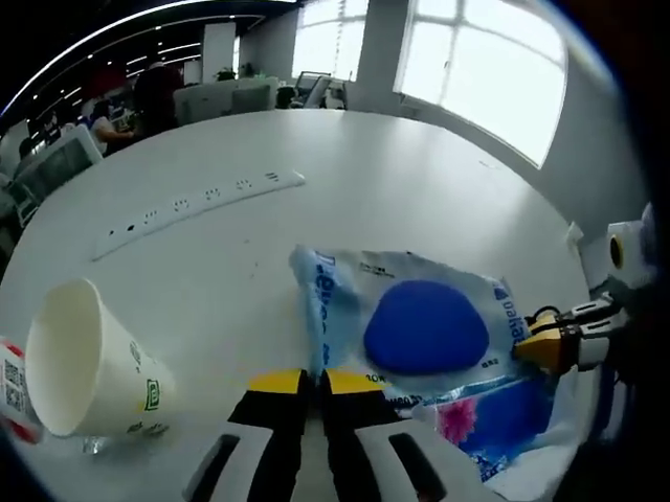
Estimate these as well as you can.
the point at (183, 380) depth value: 0.121 metres
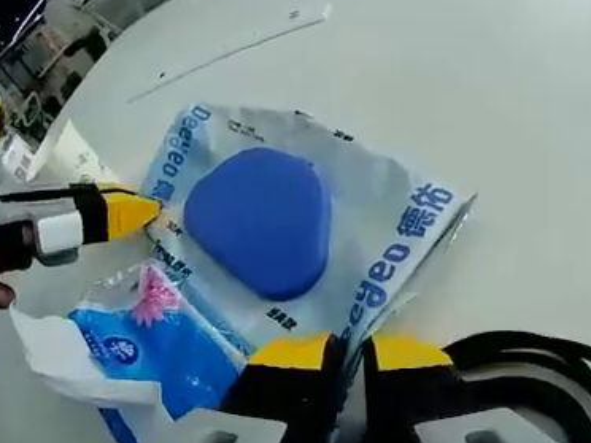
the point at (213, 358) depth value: 0.147 metres
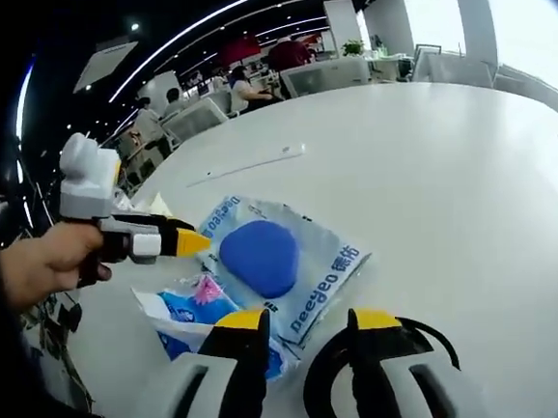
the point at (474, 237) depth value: 0.145 metres
